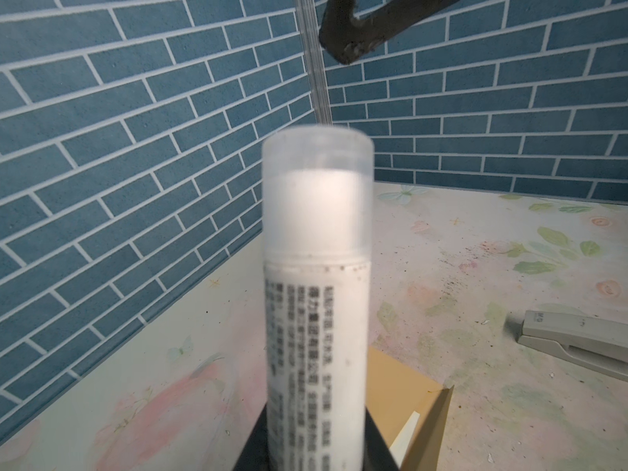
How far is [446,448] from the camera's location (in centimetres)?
24.5

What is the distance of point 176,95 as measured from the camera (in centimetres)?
49.3

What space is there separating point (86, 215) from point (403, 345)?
1.687 ft

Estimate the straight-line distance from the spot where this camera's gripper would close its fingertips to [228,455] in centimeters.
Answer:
27.7

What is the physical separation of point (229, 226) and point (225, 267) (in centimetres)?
10.1

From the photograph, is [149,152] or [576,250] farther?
[149,152]

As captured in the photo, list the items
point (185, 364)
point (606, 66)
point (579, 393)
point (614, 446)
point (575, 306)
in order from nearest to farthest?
point (614, 446) < point (579, 393) < point (575, 306) < point (185, 364) < point (606, 66)

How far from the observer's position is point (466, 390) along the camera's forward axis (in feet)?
0.924

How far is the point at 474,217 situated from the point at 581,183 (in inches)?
8.52

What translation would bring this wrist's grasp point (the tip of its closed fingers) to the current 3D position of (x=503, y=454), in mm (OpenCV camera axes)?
(180, 132, 143)

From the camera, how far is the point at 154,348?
431 mm

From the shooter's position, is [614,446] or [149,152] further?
[149,152]

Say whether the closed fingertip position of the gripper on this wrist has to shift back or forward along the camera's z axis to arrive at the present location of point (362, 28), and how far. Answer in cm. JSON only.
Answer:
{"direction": "forward", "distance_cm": 2.1}

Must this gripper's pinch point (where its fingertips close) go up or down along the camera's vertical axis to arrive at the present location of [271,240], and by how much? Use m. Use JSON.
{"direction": "up", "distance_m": 0.057}

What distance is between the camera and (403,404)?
28.3 cm

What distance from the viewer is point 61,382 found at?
1.394 ft

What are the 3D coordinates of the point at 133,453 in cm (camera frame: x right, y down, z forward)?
(-22.4, 25.2, 30.4)

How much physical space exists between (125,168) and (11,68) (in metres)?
0.153

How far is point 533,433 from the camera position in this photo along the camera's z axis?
240 mm

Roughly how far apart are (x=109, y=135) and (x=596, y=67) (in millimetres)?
778

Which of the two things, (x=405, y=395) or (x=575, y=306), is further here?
(x=575, y=306)

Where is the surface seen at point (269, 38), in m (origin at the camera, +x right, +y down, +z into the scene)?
(-0.101, -0.406, 0.622)

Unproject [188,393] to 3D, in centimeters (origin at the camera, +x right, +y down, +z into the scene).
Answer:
(-17.6, 20.7, 35.3)

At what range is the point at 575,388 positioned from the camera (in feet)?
0.860

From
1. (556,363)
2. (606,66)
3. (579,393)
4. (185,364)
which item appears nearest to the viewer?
(579,393)

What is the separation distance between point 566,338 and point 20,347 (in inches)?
28.39

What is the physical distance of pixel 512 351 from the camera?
305 millimetres
